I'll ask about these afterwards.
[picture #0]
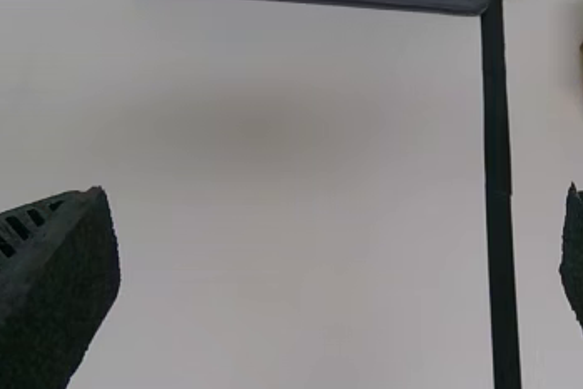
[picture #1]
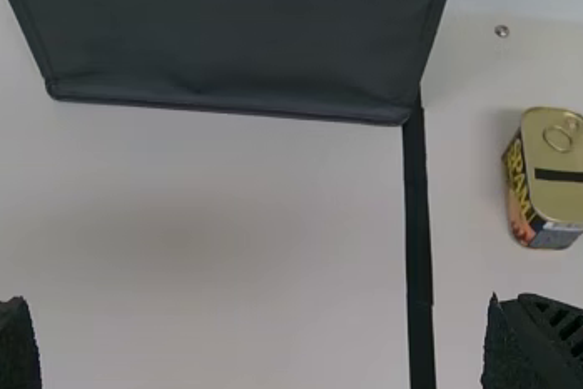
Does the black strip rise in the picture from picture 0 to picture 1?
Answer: no
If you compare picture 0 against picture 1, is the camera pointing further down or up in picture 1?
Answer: up
